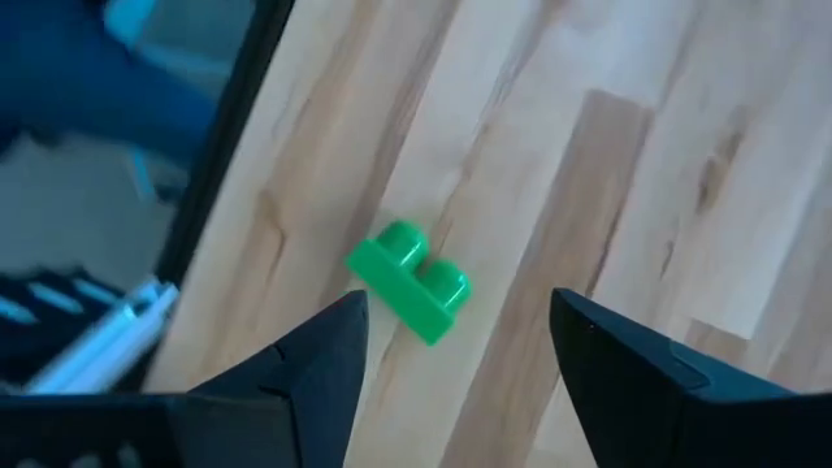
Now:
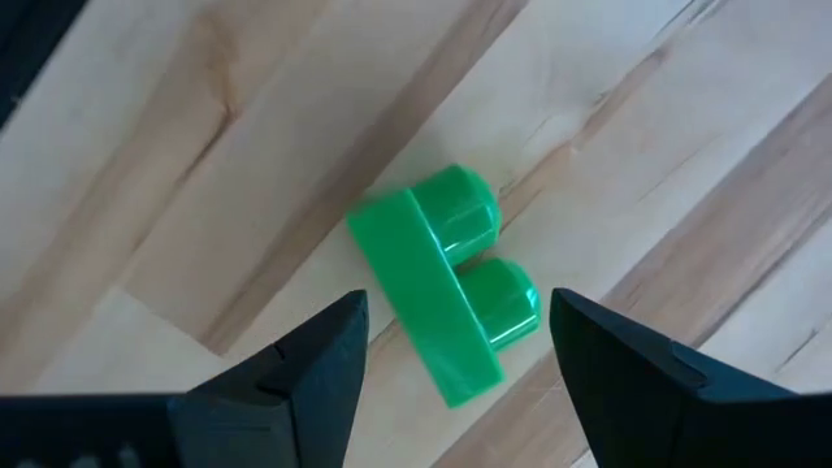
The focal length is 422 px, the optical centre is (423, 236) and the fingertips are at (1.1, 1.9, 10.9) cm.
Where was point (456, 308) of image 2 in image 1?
[416, 292]
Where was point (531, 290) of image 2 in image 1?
[460, 273]
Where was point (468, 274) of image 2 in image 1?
[422, 273]
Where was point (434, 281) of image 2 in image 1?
[398, 279]
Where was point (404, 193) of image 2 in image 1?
[369, 239]
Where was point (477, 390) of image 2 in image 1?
[441, 333]
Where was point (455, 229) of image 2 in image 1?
[402, 249]
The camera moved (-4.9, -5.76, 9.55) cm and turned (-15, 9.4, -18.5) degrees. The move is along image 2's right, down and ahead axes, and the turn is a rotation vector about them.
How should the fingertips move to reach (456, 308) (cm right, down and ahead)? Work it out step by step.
Same point in image 1: (416, 292)
Lens distortion: small
With the camera's turn undone = (416, 292) rotated by (15, -9.4, 18.5) degrees = (347, 166)
Shift in y = 166 - 308 = -142 px
Pixels from centre = 166 - 236 = -70 px
Depth = (focal length · move down - pixels from centre · move ahead) / shift = (422 · (-5.76) - (-70) · 9.55) / (-142) = (-2430.72 - (-668.5)) / (-142) = -1762.22 / (-142) = 12.4 cm
Right of the camera = (x - centre x) · depth / focal length = (456 - 423) · 12.4 / 422 = 1.0 cm
Down from the camera = (y - centre y) · depth / focal length = (308 - 236) · 12.4 / 422 = 2.1 cm
From the fingertips = (right, down, depth) - fingertips = (1.0, 2.1, 12.4) - (1.1, 1.9, 10.9) = (-0.1, 0.2, 1.5) cm
Between the fingers? maybe
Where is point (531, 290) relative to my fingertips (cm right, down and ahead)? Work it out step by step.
Same point in image 1: (460, 273)
Lens distortion: small
With the camera's turn undone = (460, 273) rotated by (15, -9.4, 18.5) degrees = (396, 162)
Shift in x = 396 - 531 = -135 px
Pixels from centre = 396 - 423 = -27 px
Depth = (focal length · move right - pixels from centre · move ahead) / shift = (422 · (-4.9) - (-27) · 9.55) / (-135) = (-2067.8 - (-257.85)) / (-135) = -1809.95 / (-135) = 13.4 cm
Right of the camera = (x - centre x) · depth / focal length = (531 - 423) · 13.4 / 422 = 3.4 cm
Down from the camera = (y - centre y) · depth / focal length = (290 - 236) · 13.4 / 422 = 1.7 cm
From the fingertips = (right, down, depth) - fingertips = (3.4, 1.7, 13.4) - (1.1, 1.9, 10.9) = (2.3, -0.2, 2.5) cm
Between the fingers? no
